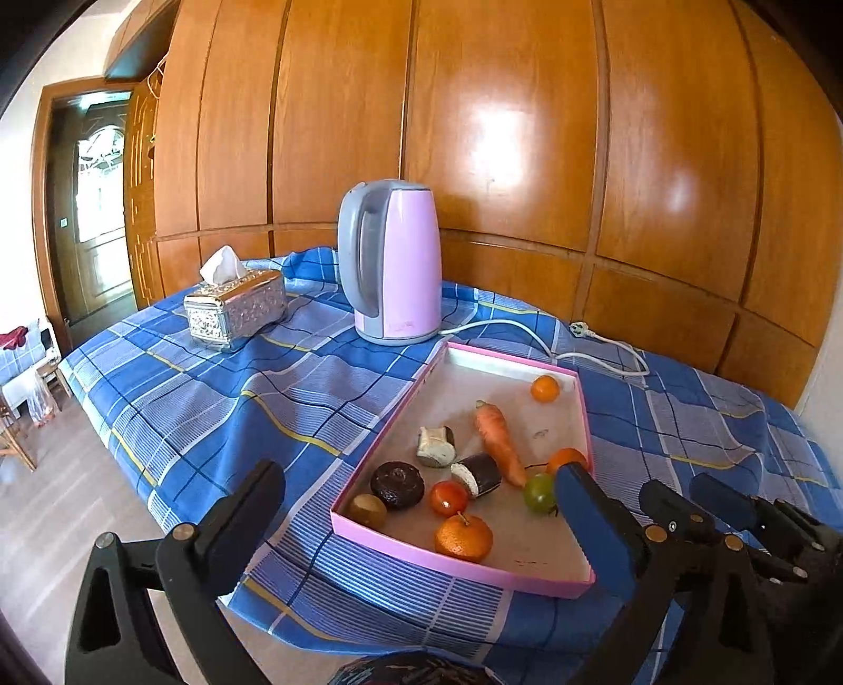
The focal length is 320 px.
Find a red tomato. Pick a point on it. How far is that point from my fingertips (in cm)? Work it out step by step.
Where the fingertips would meet: at (418, 451), depth ≈ 13.1 cm
Red tomato: at (448, 497), depth ≈ 22.4 cm
Forward = object depth - fingertip depth = 22.4 - 13.1 = 9.3 cm
Right of the fingertips ≈ 2.2 cm
Down from the fingertips ≈ 6.1 cm
Distance = √(forward² + right² + down²) = √(9.3² + 2.2² + 6.1²) = 11.3 cm
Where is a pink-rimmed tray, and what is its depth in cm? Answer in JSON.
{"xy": [464, 567], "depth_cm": 17.2}
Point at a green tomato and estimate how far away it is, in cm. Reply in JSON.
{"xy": [539, 493], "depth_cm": 22.6}
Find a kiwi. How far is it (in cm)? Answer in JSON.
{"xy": [368, 509], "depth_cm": 20.8}
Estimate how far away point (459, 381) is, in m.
0.406
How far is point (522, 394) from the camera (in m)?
0.386
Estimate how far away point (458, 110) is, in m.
0.474
